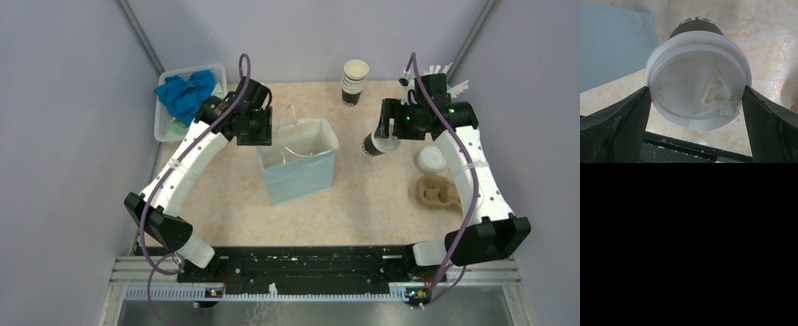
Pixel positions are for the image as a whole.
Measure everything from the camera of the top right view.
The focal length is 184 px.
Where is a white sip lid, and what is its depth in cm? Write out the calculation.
Pixel: (698, 84)
Edge pixels: (662, 44), (736, 117)
Size in the image = √((736 − 662)² + (117 − 44)²) = 104 px
Actual size ≈ 8.3 cm
Distance = focal length × actual size / size in the image = 184 × 8.3 / 104 = 14.7 cm
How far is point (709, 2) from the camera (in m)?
0.37
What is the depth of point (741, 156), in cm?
42.8
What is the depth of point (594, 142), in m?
0.07
